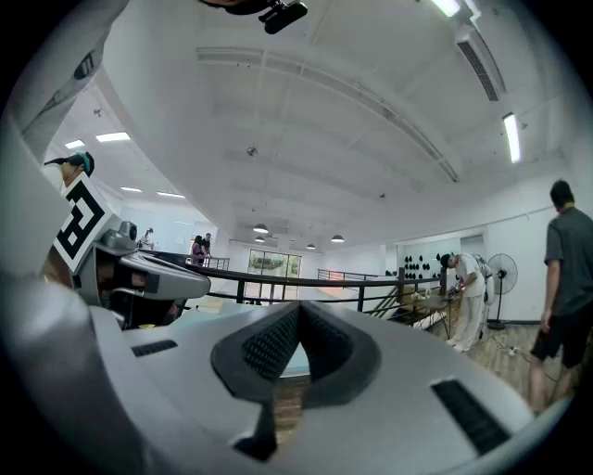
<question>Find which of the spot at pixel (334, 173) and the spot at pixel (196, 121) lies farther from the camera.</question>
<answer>spot at pixel (334, 173)</answer>
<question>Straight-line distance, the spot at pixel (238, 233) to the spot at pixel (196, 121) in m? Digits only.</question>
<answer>6.16</answer>
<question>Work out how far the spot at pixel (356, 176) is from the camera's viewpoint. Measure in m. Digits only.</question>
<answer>3.50</answer>
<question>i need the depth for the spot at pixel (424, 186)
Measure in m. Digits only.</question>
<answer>3.18</answer>
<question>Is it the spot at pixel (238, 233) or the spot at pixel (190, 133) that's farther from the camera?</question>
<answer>spot at pixel (238, 233)</answer>
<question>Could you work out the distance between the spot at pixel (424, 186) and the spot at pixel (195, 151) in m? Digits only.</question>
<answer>5.73</answer>
